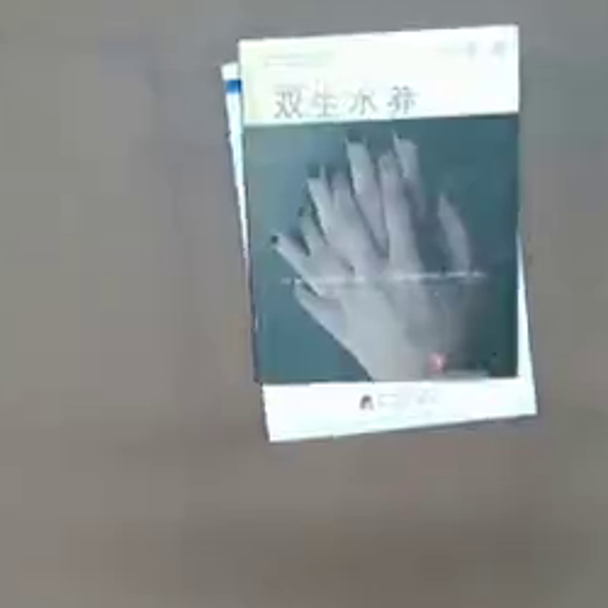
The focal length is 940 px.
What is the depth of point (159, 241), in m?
0.641
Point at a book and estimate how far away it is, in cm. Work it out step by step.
Pixel: (370, 142)
Edge pixels: (369, 34), (391, 430)
Span in the image = √((391 - 369)² + (430 - 34)²) = 397 px
Real span ≈ 24.2 cm
Distance = focal length · real span / span in the image = 940 · 24.2 / 397 = 57.3 cm
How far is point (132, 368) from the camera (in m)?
0.656
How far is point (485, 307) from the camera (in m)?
0.579
